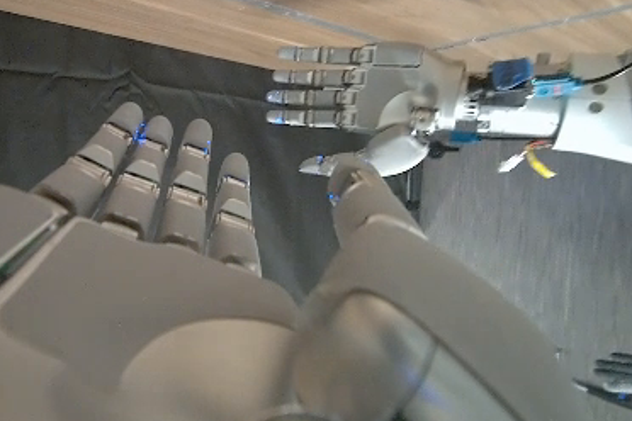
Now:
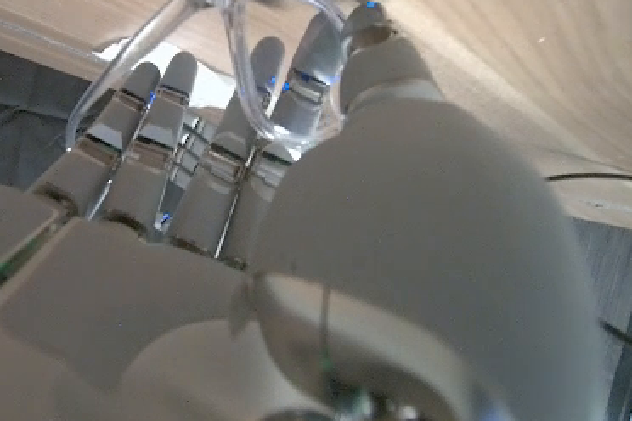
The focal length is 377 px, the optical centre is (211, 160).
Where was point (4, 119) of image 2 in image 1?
[45, 88]
